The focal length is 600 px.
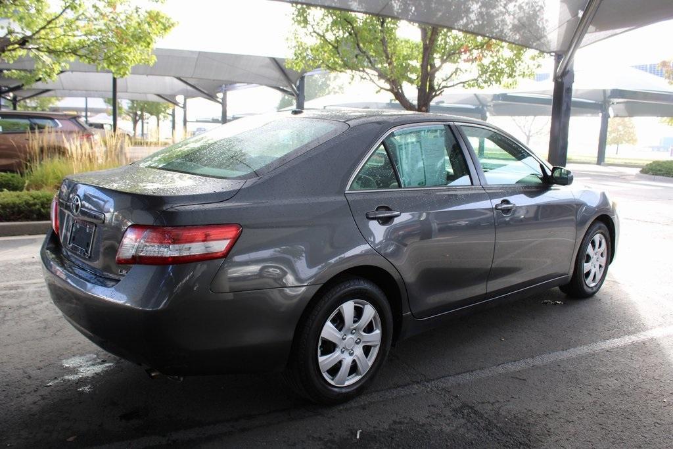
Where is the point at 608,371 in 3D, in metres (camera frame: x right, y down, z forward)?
(1.70, 0.92, 3.76)

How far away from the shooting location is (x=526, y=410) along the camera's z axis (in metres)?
3.21

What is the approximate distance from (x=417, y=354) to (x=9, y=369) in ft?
8.22

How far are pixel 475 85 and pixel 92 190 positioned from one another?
12.7 meters

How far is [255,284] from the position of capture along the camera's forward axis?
8.97ft

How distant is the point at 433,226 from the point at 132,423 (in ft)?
6.29

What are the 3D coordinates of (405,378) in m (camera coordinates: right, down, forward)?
(0.41, 0.92, 3.59)

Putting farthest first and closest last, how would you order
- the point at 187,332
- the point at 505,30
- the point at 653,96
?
the point at 653,96
the point at 505,30
the point at 187,332

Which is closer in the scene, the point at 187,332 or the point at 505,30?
the point at 187,332

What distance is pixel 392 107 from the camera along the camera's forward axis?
35344 mm

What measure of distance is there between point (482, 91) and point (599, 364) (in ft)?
102

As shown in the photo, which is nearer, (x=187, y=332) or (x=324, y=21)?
(x=187, y=332)

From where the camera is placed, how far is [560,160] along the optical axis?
9.20m

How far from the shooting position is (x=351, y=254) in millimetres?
3045

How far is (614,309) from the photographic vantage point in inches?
199

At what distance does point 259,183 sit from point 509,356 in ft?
7.02

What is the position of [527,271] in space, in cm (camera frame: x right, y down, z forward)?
(137, 33, 431)

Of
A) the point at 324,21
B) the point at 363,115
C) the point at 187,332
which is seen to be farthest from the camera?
the point at 324,21

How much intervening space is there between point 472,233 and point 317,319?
51.1 inches

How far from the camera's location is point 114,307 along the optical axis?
2.65 m

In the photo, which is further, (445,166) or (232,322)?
(445,166)

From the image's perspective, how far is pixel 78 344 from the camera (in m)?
3.99

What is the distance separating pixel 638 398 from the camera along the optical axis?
3402 millimetres
